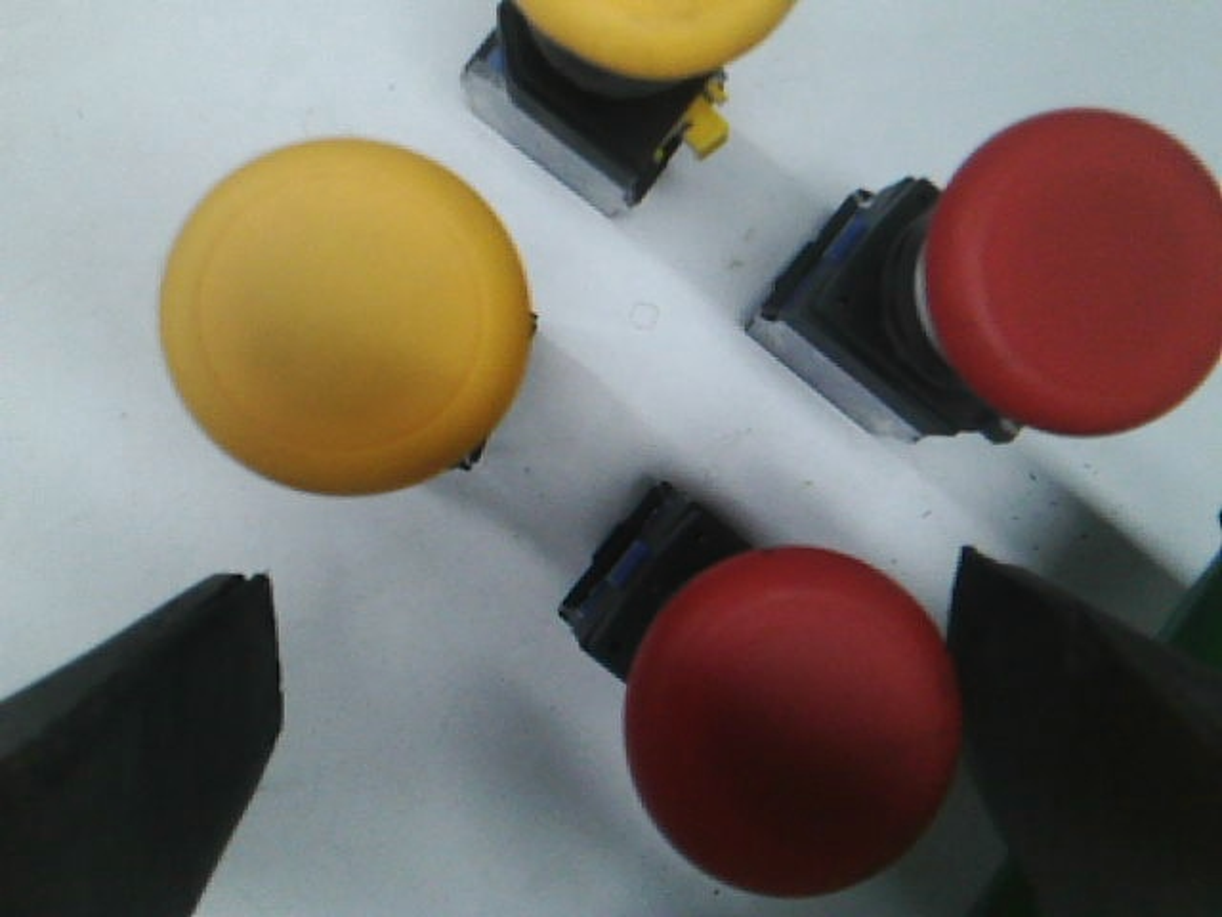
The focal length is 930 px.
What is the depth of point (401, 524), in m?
0.171
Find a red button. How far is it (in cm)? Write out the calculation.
Position in the image: (1075, 249)
Edges: (1074, 109), (1074, 432)
Size in pixels = 432 - 109 = 323 px
Actual size ≈ 3.7 cm
Depth = focal length * actual size / size in pixels = 930 * 3.7 / 323 = 10.7 cm
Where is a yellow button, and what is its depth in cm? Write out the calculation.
Position in the image: (346, 300)
Edges: (161, 316), (531, 316)
Size in pixels = 531 - 161 = 370 px
Actual size ≈ 3.8 cm
Depth = focal length * actual size / size in pixels = 930 * 3.8 / 370 = 9.6 cm
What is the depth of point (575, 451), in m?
0.174
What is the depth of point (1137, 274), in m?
0.108
